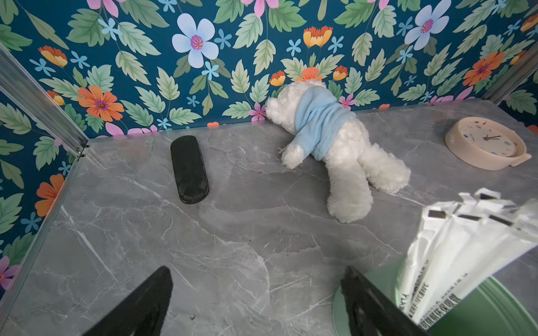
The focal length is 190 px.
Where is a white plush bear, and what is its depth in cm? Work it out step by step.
Position in the image: (329, 132)
Opposite edges: (278, 94), (370, 191)
Span in pixels = √((370 − 278)² + (191 − 94)²) = 134 px
Physical span ≈ 25.5 cm
Distance = focal length × physical span / span in pixels = 190 × 25.5 / 134 = 36.2 cm
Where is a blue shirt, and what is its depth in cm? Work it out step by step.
Position in the image: (322, 116)
Opposite edges: (299, 145), (335, 97)
Span in pixels = √((335 − 299)² + (145 − 97)²) = 60 px
Physical span ≈ 11.4 cm
Distance = focal length × physical span / span in pixels = 190 × 11.4 / 60 = 36.1 cm
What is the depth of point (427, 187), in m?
0.39
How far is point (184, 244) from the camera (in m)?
0.33
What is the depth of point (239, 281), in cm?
29.7
